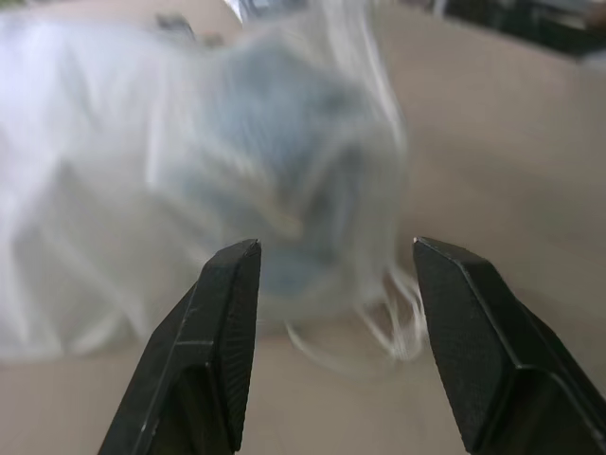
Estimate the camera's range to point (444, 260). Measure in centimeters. The camera is 8.3 centimeters from point (444, 260).
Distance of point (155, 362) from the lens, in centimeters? About 6.0 centimeters from the camera.
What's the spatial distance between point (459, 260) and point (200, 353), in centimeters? Approximately 5.4 centimeters.
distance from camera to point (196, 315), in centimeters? About 6.6 centimeters from the camera.
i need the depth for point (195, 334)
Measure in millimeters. The depth is 64 millimeters.
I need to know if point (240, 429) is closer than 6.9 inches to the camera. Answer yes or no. Yes.
